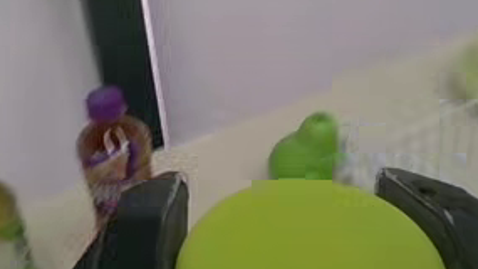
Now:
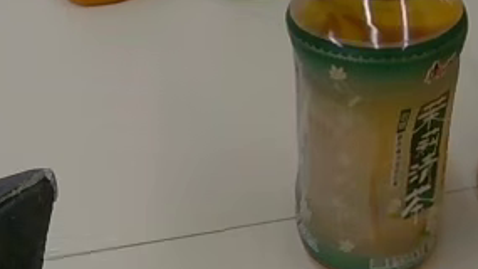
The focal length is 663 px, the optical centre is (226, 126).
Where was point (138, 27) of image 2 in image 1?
out of view
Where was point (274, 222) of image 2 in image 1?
out of view
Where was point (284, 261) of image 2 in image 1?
out of view
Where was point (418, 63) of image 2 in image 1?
out of view
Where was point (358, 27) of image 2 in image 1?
out of view
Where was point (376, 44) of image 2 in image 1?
out of view
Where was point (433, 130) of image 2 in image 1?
out of view
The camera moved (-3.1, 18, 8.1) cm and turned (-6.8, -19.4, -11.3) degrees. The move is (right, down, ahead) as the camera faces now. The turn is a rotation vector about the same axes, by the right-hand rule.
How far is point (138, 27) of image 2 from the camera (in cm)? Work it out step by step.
Match in image 1: out of view, so can't triangulate
Estimated depth ≈ 48.1 cm
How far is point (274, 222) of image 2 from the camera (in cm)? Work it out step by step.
Match in image 1: out of view, so can't triangulate
Estimated depth ≈ 30.7 cm
